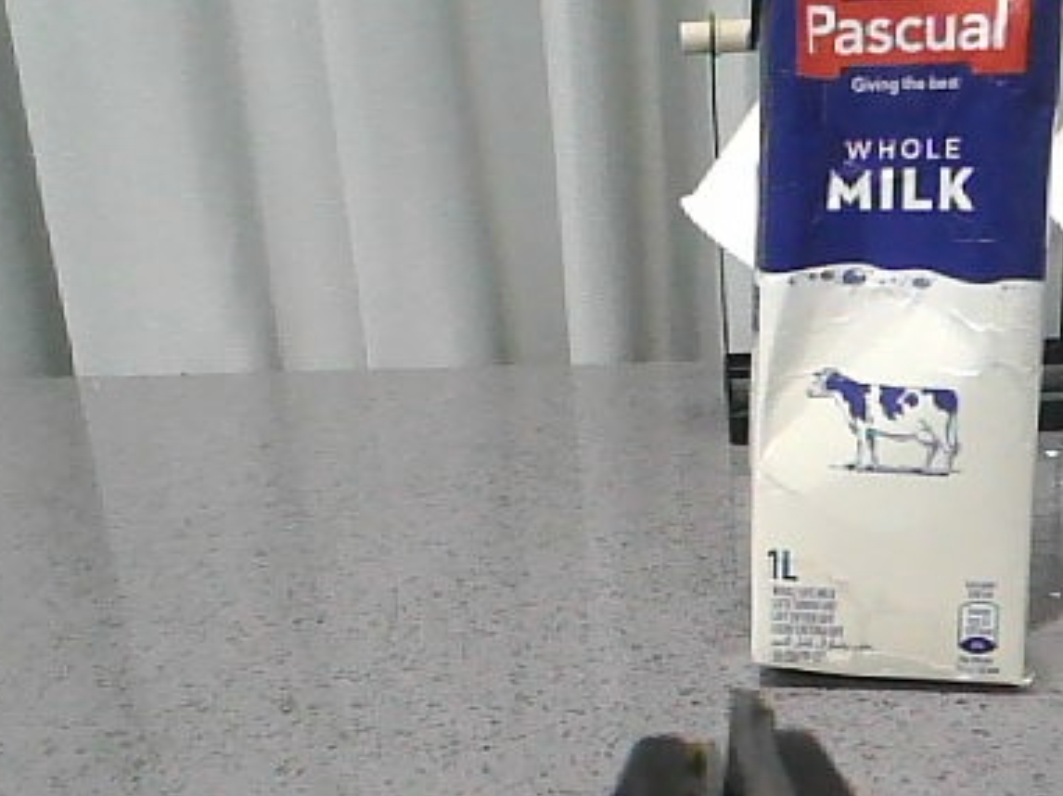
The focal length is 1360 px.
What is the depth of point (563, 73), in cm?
73.2
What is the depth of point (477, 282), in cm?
78.3
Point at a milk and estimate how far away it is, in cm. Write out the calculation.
Pixel: (911, 40)
Endpoints: (762, 293), (1043, 296)
Size in pixels = √((1043 − 762)² + (296 − 293)²) = 281 px
Real size ≈ 6.9 cm
Distance from the camera = focal length × real size ÷ size in pixels = 1360 × 6.9 ÷ 281 = 33.4 cm
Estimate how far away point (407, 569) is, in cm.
48.1
